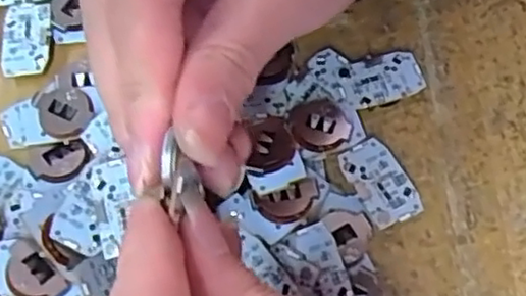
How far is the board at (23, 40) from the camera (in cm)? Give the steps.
Edges: (26, 3), (26, 76)
Physical size ~ 2.7 cm
Size in the image = 76 - 3 = 73 px
Focal length ~ 680 px
Distance = focal length * physical size / size in the image = 680 * 2.7 / 73 = 25.2 cm
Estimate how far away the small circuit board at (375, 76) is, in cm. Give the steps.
Edges: (334, 97), (422, 72)
Physical size ~ 3.2 cm
Size in the image = sqrt((422 - 334)**2 + (97 - 72)**2) = 91 px
Distance = focal length * physical size / size in the image = 680 * 3.2 / 91 = 23.9 cm
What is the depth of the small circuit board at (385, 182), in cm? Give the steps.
Edges: (357, 144), (402, 221)
Physical size ~ 3.0 cm
Size in the image = sqrt((402 - 357)**2 + (221 - 144)**2) = 89 px
Distance = focal length * physical size / size in the image = 680 * 3.0 / 89 = 22.9 cm
